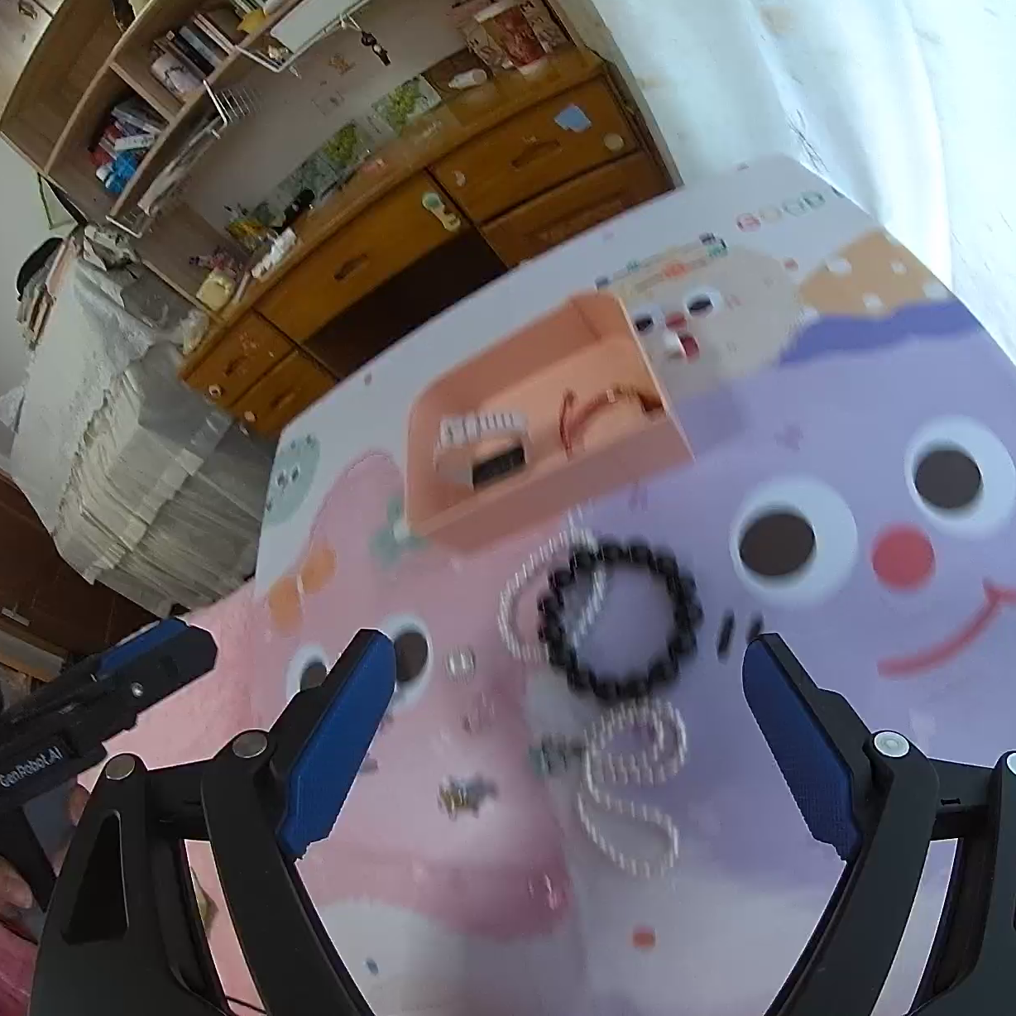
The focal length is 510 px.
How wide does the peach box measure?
approx. 0.182 metres

